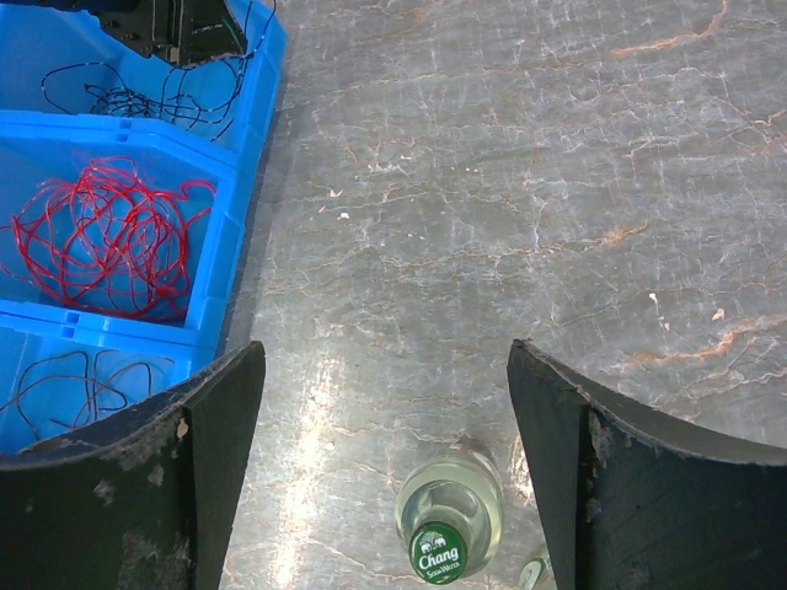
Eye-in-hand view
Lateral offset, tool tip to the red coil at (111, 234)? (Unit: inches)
10.9 inches left

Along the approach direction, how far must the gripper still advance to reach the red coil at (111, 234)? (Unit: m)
0.276 metres

